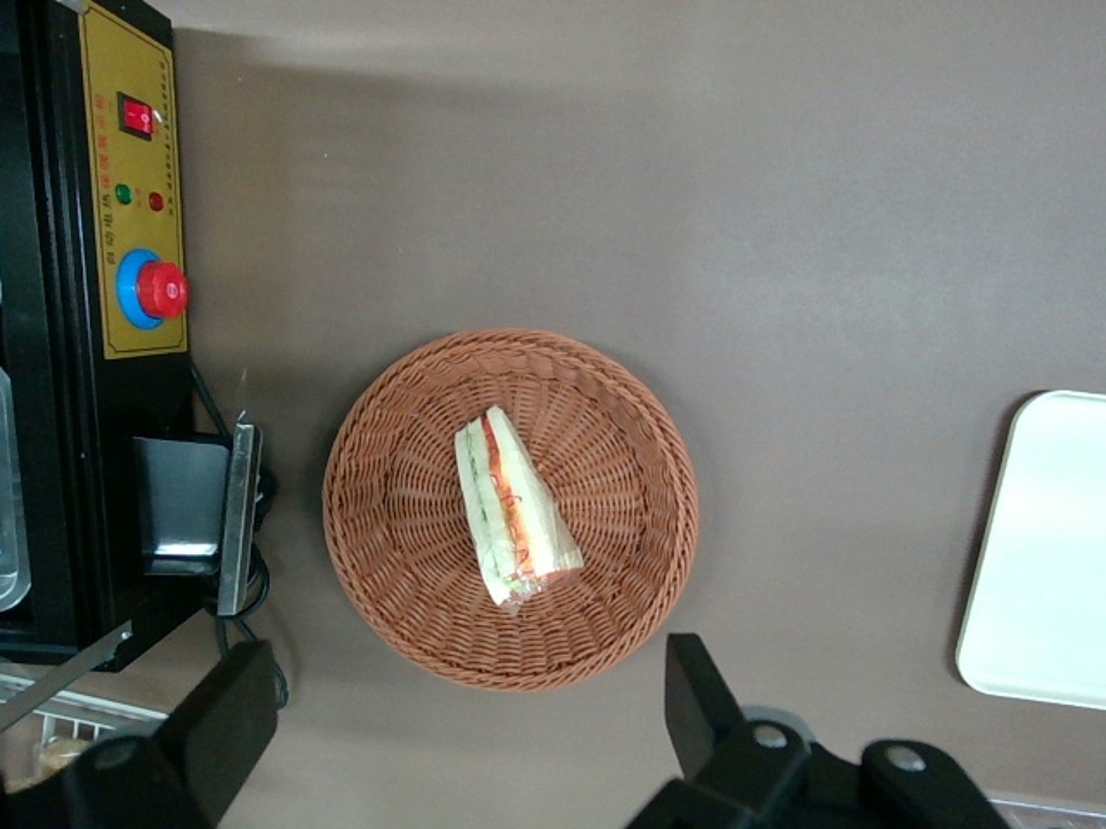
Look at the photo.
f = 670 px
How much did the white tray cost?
Can't tell from the photo.
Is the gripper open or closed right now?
It's open.
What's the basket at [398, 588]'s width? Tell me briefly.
Maybe 28.9 centimetres.
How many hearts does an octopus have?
An octopus has three hearts.
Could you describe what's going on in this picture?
A round brown wicker basket holding a wrapped sandwich sits on a plain greyish surface. To the left is a black machine with a gold control panel, and a white tray is partly visible on the right. Two black gripper fingers reach in from the bottom edge.
